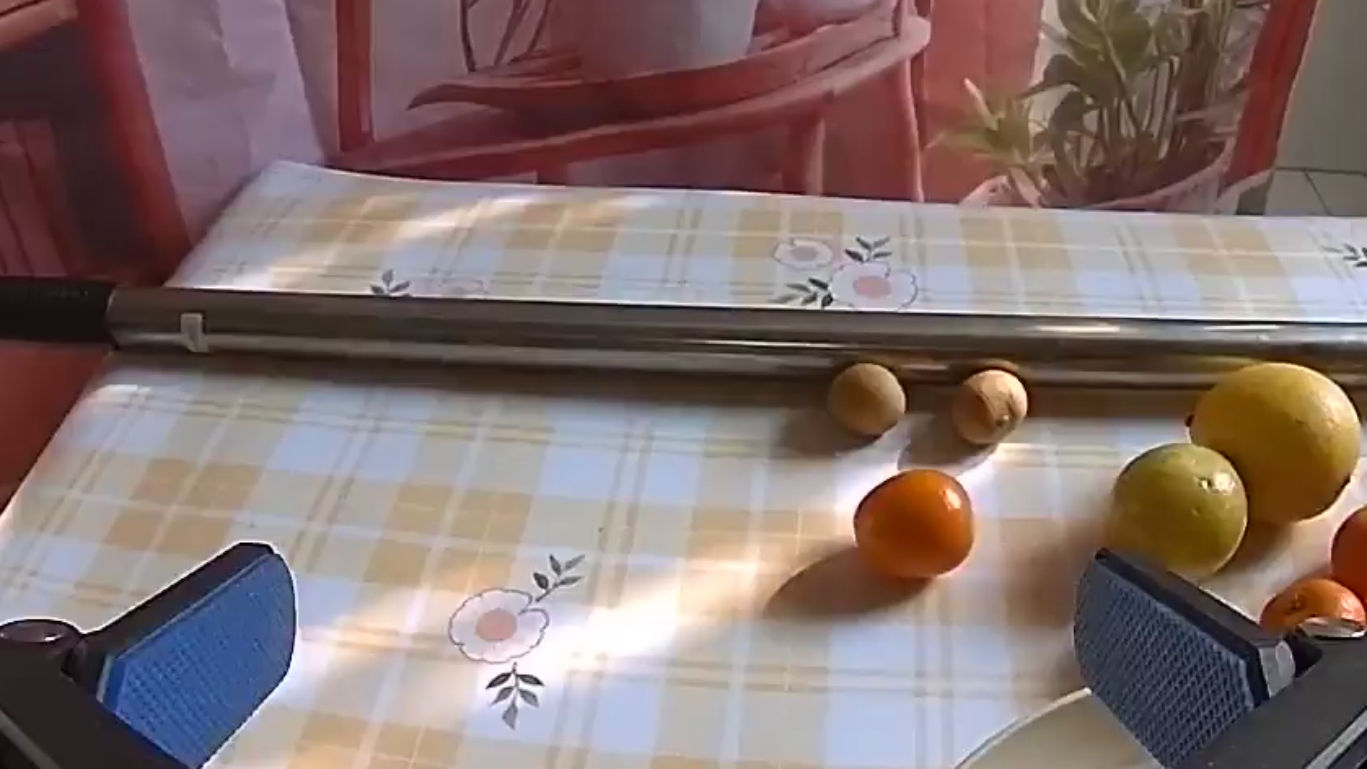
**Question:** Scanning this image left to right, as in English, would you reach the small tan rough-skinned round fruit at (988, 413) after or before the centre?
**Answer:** after

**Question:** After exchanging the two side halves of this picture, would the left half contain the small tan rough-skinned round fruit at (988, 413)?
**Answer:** yes

